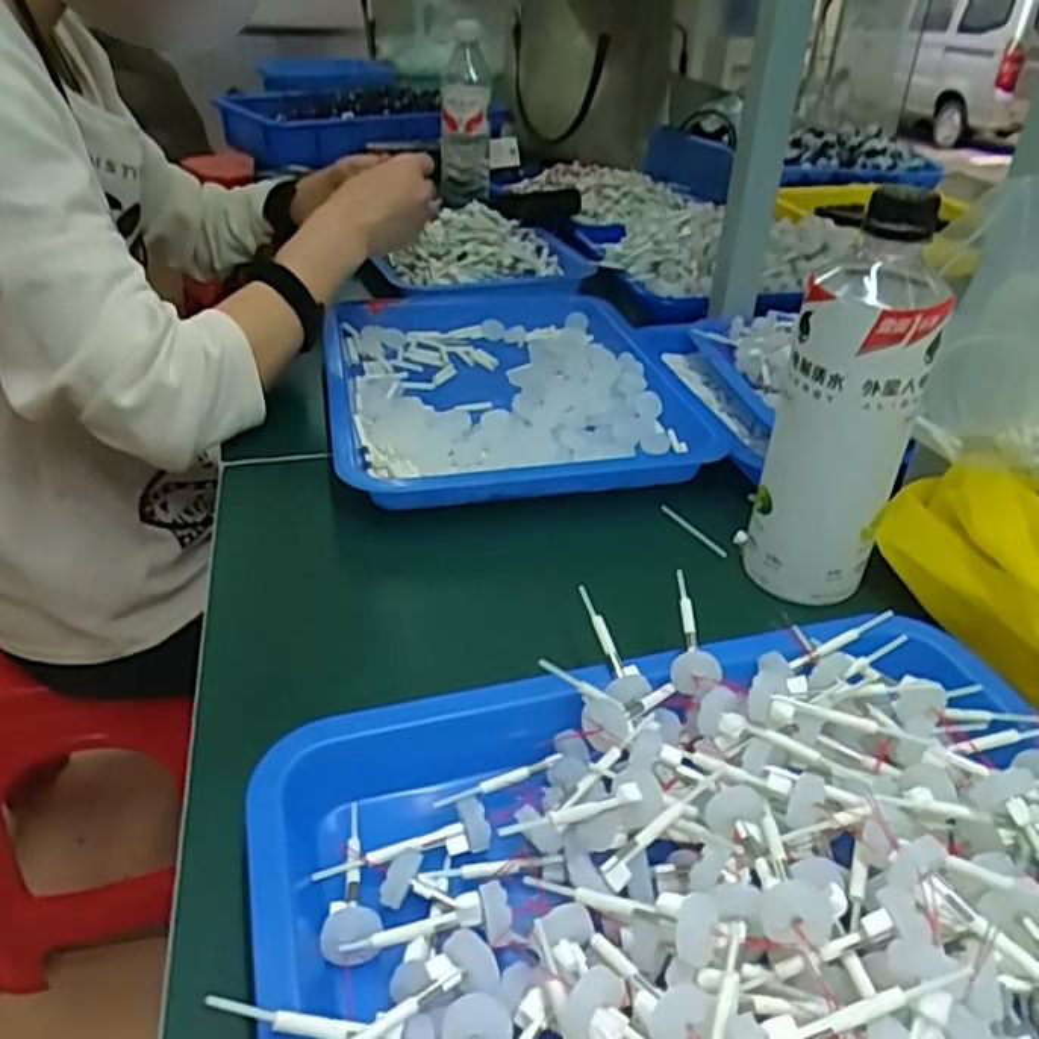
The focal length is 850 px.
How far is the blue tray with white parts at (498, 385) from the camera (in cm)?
68.1
